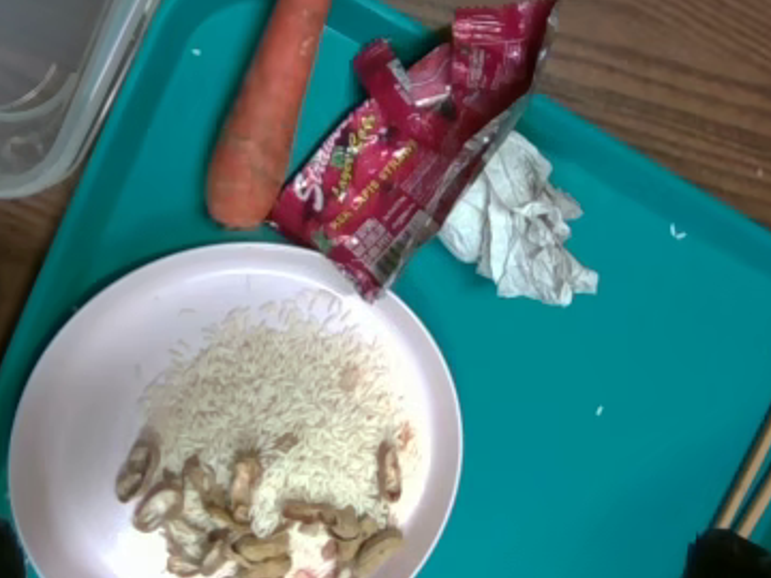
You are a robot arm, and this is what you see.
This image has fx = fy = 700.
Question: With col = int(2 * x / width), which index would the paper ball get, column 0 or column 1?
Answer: column 1

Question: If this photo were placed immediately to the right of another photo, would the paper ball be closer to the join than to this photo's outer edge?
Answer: no

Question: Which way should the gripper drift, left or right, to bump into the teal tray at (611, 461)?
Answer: right

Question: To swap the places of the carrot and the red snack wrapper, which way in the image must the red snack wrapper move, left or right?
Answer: left

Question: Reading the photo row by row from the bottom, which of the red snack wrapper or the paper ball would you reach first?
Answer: the paper ball

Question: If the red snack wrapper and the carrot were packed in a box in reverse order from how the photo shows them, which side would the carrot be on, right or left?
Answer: right

